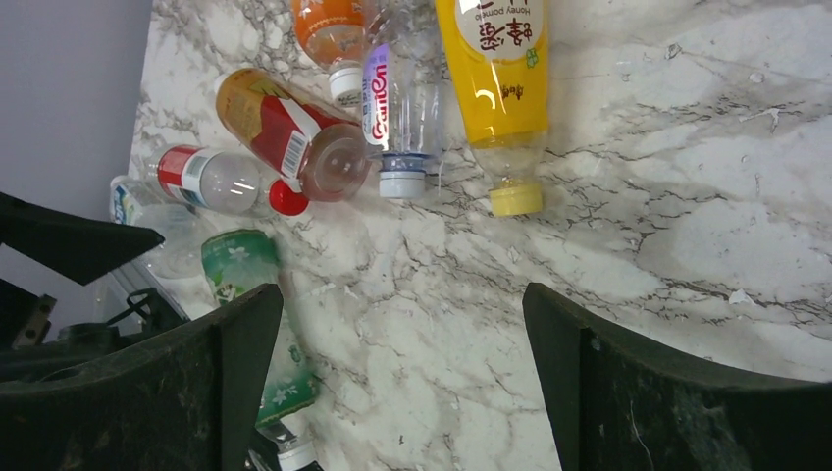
In reach or out of reach: with a 10 centimeters straight-line reach from the fingertips, is the red cap seen at (289, 203) within reach? Reply YES or NO.
Answer:
NO
The red cap seen at (289, 203) doesn't move. Which direction in the frame, up or down, does the plastic bottle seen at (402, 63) have to travel to reach it?
Answer:
Down
